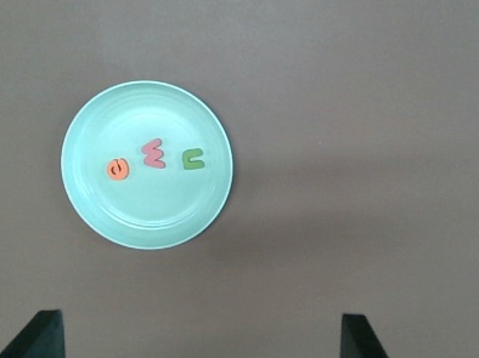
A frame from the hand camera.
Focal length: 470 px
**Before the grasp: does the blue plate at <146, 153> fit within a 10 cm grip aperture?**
No.

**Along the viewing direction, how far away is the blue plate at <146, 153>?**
55.8 cm.

